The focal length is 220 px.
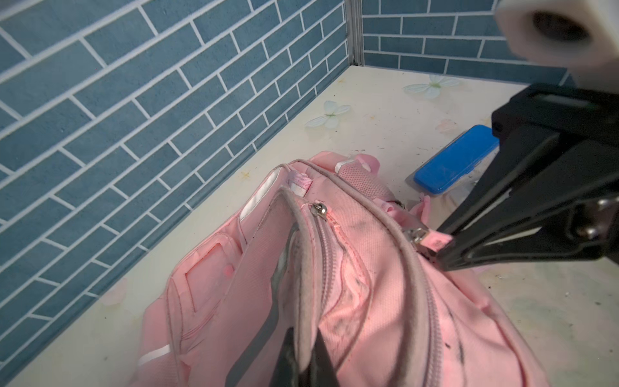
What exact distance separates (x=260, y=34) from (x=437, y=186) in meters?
0.453

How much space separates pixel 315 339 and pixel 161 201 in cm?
49.5

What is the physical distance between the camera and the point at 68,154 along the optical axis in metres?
0.336

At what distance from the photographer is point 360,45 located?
0.648 m

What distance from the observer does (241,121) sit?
0.514m

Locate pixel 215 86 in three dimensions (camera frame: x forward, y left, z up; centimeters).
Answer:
(44.1, 17.5, 23.8)

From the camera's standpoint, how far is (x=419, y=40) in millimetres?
551

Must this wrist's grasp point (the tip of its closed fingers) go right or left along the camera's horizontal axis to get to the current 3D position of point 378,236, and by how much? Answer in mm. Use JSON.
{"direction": "right", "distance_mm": 47}

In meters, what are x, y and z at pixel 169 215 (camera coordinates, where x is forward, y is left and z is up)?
(0.491, 0.298, -0.008)

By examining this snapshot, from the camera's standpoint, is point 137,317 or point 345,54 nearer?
point 137,317

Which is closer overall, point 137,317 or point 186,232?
point 137,317

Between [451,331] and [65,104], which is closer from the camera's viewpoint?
[451,331]

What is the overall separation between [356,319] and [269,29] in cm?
56.4

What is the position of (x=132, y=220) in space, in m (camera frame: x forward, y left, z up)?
(0.441, 0.343, -0.017)

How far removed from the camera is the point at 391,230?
12.7 centimetres

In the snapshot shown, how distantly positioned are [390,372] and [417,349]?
0.047ft

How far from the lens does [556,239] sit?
112 mm

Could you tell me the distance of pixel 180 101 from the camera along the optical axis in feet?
1.347

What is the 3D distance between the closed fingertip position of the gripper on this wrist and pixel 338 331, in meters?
0.017

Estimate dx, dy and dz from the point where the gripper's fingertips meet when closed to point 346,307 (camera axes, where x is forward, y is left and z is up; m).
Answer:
(0.009, -0.023, 0.008)

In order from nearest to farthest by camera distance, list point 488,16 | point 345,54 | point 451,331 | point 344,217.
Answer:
point 451,331
point 344,217
point 488,16
point 345,54

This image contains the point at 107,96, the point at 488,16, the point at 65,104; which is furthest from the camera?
the point at 488,16

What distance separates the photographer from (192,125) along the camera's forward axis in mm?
444

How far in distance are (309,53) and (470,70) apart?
39.6 cm

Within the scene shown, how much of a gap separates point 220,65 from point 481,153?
1.625 feet

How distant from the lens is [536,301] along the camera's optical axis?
0.246 m

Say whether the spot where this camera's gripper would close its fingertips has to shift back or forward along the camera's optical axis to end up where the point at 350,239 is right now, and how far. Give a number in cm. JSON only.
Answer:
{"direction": "forward", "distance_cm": 4.0}
